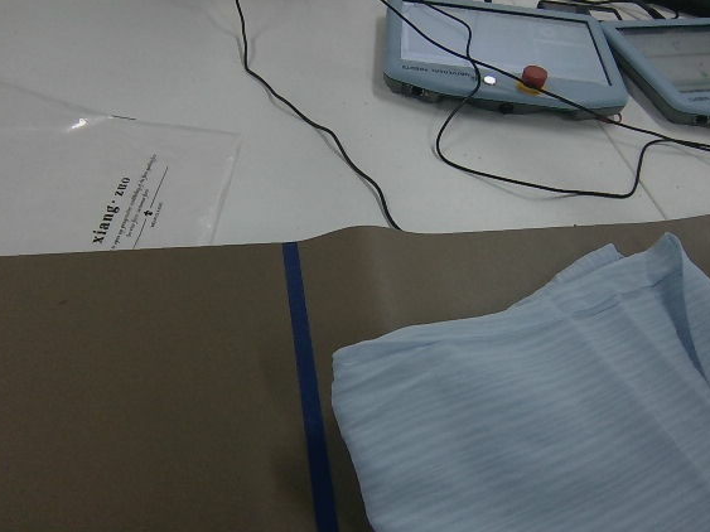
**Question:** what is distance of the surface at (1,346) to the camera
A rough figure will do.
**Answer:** 32 centimeters

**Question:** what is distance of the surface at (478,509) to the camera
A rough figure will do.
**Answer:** 27 centimeters

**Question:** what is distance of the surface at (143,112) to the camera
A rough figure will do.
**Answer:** 64 centimeters

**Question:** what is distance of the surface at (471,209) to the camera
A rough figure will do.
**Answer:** 59 centimeters

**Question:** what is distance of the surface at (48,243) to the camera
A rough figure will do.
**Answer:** 50 centimeters

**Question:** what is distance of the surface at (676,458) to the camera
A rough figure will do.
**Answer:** 32 centimeters

